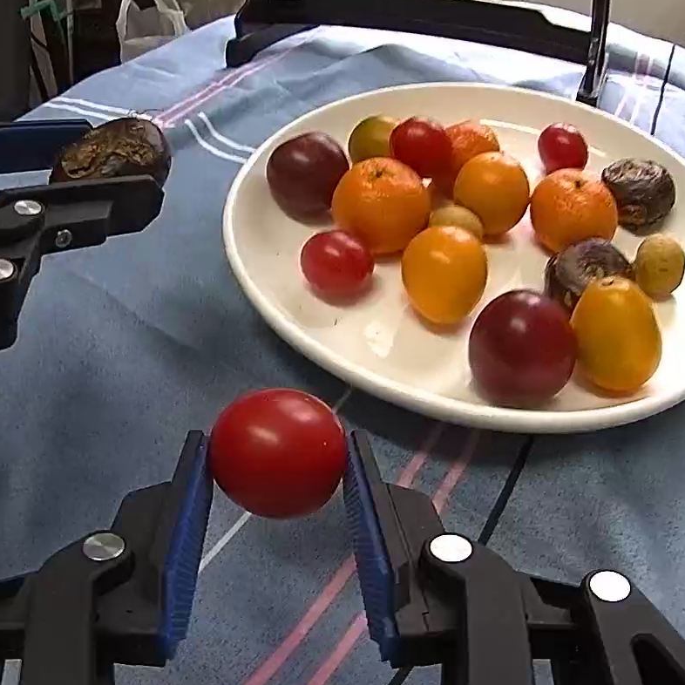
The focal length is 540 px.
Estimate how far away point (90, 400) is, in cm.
21.5
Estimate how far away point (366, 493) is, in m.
0.096
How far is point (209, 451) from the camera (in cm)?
11.5
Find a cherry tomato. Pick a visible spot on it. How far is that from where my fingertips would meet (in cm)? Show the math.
Where the fingertips would meet: pixel (283, 459), depth ~ 12.9 cm
Cherry tomato: pixel (276, 451), depth ~ 10.6 cm
Forward = object depth - fingertip depth = 10.6 - 12.9 = -2.3 cm
Right of the fingertips ~ -0.2 cm
Down from the fingertips ~ -0.8 cm
Total distance = sqrt(forward**2 + right**2 + down**2) = sqrt((-2.3)**2 + (-0.2)**2 + (-0.8)**2) = 2.4 cm
